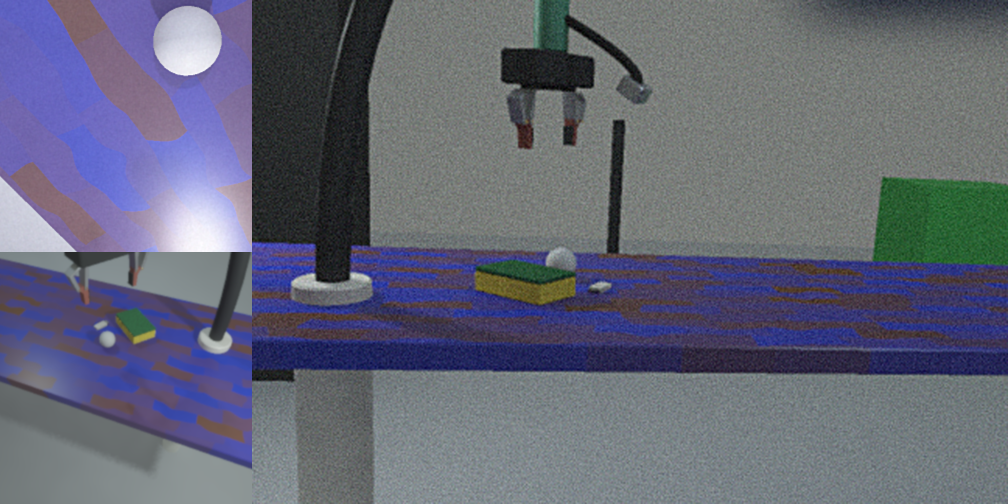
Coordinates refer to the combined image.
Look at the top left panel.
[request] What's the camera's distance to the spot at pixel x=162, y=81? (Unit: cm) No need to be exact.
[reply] ~28 cm
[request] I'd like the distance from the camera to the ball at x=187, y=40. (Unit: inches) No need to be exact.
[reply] ~9 in
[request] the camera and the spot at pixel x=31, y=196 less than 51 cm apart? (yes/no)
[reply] yes
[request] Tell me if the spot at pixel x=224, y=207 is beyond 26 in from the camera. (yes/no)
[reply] no
